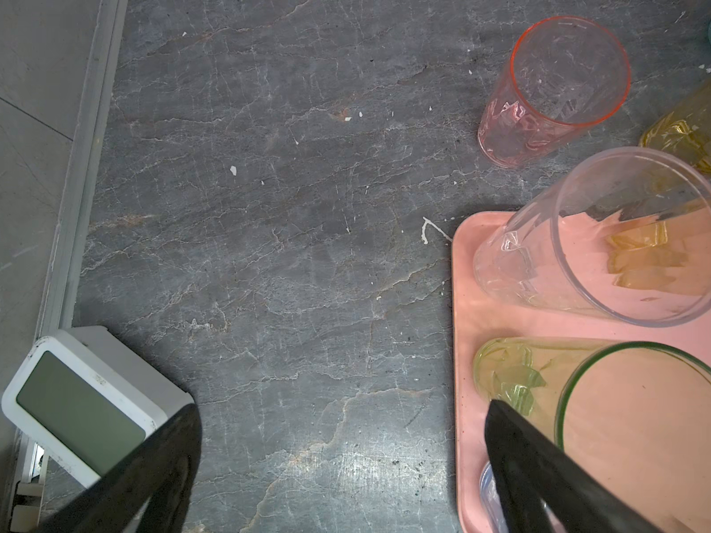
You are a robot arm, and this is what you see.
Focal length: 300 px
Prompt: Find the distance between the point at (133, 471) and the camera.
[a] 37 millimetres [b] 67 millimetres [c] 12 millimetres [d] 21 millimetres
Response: [b]

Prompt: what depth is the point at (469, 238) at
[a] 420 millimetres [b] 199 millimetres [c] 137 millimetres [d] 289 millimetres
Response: [d]

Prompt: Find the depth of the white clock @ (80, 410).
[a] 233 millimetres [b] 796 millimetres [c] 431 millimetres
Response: [a]

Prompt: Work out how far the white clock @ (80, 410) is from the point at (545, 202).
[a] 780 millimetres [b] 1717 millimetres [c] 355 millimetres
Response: [c]

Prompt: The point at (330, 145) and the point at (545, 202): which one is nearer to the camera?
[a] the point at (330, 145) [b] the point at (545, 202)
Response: [b]

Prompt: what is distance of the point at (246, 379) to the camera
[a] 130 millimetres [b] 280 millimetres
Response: [b]

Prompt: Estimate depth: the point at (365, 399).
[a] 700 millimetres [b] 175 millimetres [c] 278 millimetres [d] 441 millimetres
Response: [c]

